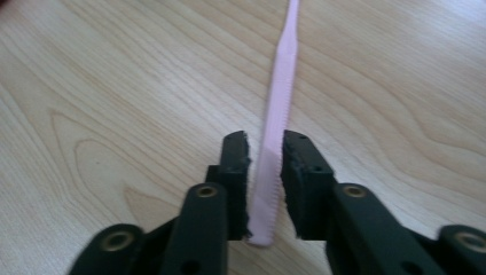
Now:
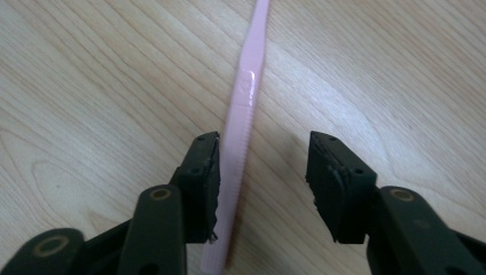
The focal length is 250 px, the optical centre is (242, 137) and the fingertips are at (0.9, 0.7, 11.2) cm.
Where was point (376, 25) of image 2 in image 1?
[380, 30]
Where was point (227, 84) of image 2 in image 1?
[266, 71]
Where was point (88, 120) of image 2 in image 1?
[140, 103]
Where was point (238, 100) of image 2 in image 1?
[277, 83]
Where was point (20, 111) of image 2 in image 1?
[77, 98]
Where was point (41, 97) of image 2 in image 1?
[100, 87]
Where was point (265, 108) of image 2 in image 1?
[301, 88]
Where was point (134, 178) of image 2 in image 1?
[178, 152]
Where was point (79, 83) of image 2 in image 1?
[136, 74]
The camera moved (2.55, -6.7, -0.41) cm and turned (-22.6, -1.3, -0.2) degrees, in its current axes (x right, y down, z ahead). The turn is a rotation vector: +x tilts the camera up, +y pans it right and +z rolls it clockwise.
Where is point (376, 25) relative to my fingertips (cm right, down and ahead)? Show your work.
Match in image 1: (380, 30)
Lens distortion: small
Without the rotation = (380, 30) rotated by (22.6, 1.3, 0.2) degrees = (434, -123)
Shift in y = -123 - 25 = -148 px
Pixels from centre = -123 - 137 = -260 px
Depth = (focal length * move down - pixels from centre * move ahead) / shift = (250 * (-6.7) - (-260) * (-0.41)) / (-148) = (-1675 - 106.6) / (-148) = -1781.6 / (-148) = 12.0 cm
Right of the camera = (x - centre x) * depth / focal length = (376 - 242) * 12.0 / 250 = 6.4 cm
Down from the camera = (y - centre y) * depth / focal length = (25 - 137) * 12.0 / 250 = -5.4 cm
From the fingertips = (right, down, depth) - fingertips = (6.4, -5.4, 12.0) - (0.9, 0.7, 11.2) = (5.5, -6.1, 0.8) cm
Between the fingers? no
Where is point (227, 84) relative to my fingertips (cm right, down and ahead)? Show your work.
Match in image 1: (266, 71)
Lens distortion: small
Without the rotation = (266, 71) rotated by (22.6, 1.3, 0.2) degrees = (278, -54)
Shift in y = -54 - 84 = -138 px
Pixels from centre = -54 - 137 = -191 px
Depth = (focal length * move down - pixels from centre * move ahead) / shift = (250 * (-6.7) - (-191) * (-0.41)) / (-138) = (-1675 - 78.31) / (-138) = -1753.31 / (-138) = 12.7 cm
Right of the camera = (x - centre x) * depth / focal length = (227 - 242) * 12.7 / 250 = -0.8 cm
Down from the camera = (y - centre y) * depth / focal length = (84 - 137) * 12.7 / 250 = -2.7 cm
From the fingertips = (right, down, depth) - fingertips = (-0.8, -2.7, 12.7) - (0.9, 0.7, 11.2) = (-1.7, -3.4, 1.5) cm
Between the fingers? no
